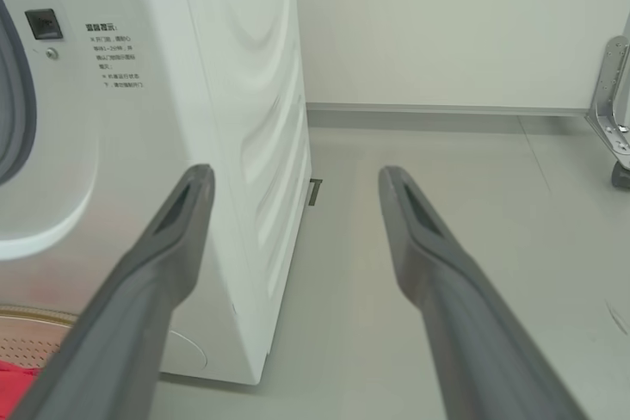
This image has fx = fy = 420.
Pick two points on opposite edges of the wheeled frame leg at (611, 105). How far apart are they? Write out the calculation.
Actual size ≈ 25.0 cm
Edges: (604, 56), (624, 187)
Size in the image = √((624 - 604)² + (187 - 56)²) = 133 px
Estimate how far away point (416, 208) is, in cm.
9.7
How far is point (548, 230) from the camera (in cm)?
68.2
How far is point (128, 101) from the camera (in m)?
0.29
